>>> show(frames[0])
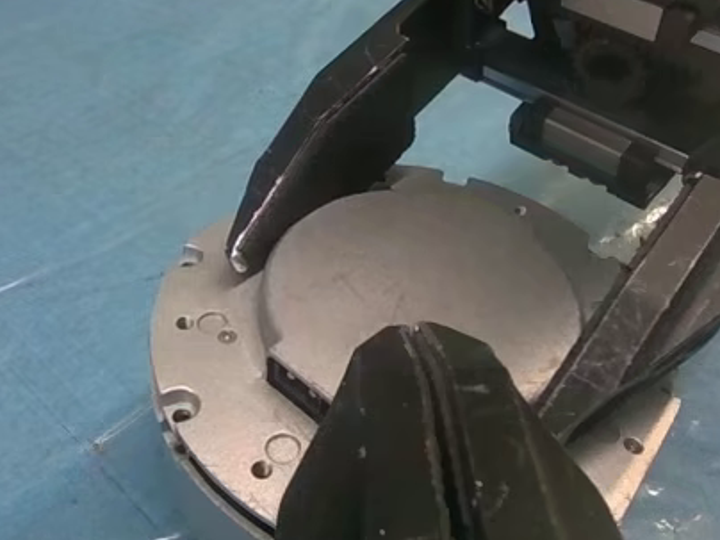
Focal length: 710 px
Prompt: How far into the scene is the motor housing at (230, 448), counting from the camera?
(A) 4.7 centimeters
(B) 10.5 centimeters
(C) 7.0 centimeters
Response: (B)

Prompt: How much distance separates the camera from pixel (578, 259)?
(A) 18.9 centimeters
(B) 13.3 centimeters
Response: (B)

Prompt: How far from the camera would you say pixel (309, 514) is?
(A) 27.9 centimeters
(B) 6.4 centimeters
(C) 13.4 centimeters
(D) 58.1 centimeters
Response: (B)

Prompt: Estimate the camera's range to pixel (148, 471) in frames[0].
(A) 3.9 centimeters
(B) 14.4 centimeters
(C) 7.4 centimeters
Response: (B)

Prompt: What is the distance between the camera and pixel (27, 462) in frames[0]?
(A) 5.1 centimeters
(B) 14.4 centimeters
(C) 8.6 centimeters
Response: (B)

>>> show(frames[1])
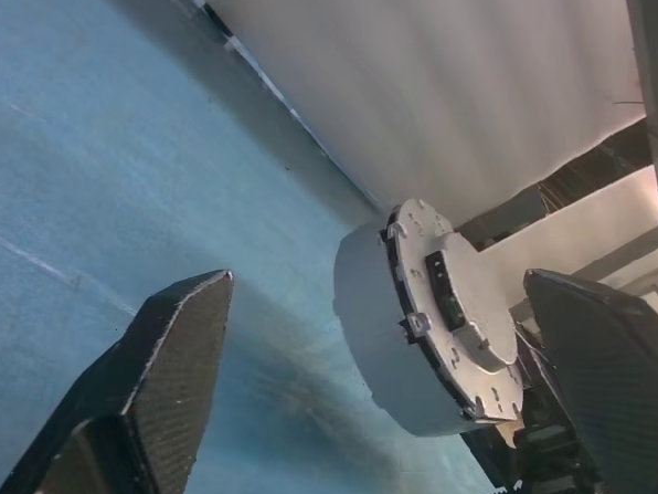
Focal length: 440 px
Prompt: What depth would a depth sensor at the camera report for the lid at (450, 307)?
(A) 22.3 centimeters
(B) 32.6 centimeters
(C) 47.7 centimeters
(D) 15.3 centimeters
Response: (D)

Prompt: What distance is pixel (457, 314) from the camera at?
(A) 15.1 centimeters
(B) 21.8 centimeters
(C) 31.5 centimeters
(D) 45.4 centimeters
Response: (A)

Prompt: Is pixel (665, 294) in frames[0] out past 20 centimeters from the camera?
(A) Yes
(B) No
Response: (B)

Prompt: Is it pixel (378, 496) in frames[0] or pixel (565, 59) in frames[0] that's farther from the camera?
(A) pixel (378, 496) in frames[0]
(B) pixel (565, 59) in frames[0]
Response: (B)

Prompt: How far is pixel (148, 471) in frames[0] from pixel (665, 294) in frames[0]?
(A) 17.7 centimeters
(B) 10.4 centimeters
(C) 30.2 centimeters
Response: (B)

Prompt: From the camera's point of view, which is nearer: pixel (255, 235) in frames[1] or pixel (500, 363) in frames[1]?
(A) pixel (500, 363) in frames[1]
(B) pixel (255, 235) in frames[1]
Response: (A)

